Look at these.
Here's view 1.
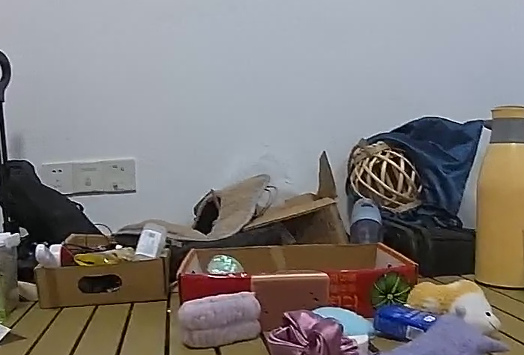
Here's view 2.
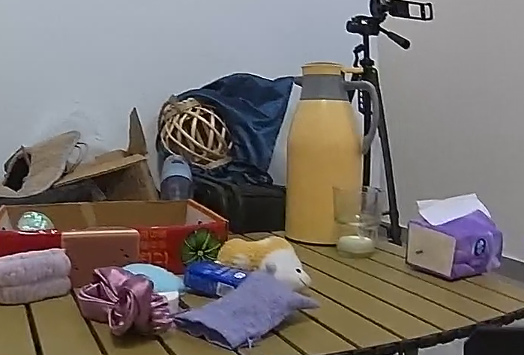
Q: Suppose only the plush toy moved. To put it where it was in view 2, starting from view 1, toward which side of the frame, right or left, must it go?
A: Left.
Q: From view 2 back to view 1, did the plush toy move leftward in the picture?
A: No.
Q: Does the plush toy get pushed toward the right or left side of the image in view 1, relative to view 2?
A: Right.
